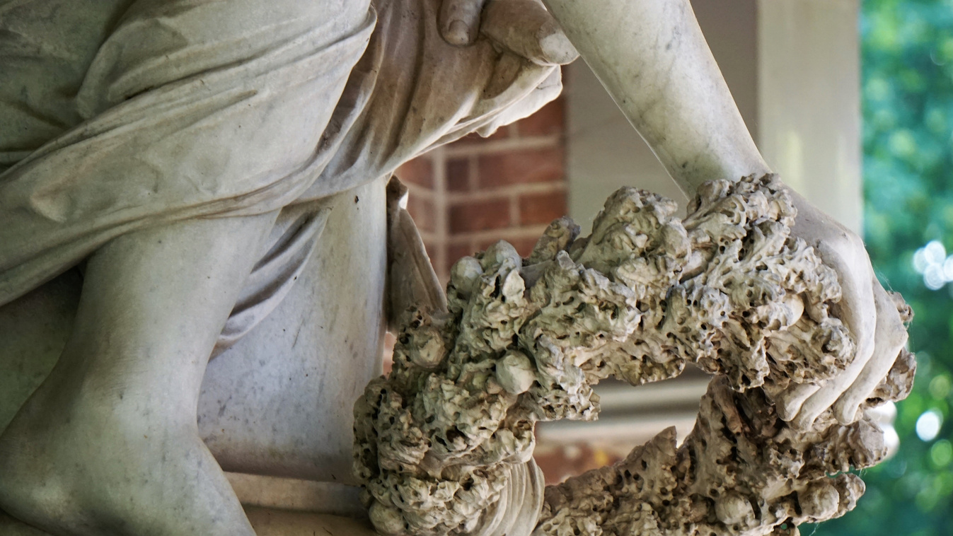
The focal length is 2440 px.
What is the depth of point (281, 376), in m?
2.059
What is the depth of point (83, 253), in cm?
190.2
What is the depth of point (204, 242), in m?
1.907
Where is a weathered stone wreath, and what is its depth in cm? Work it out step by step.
Location: (634, 340)
Edge pixels: (359, 469), (909, 312)
Apparent span = √((909 − 359)² + (469 − 312)²) = 572 px
True span ≈ 45.0 cm
Distance = focal length × true span ÷ apparent span = 2440 × 45.0 ÷ 572 = 192.0 cm
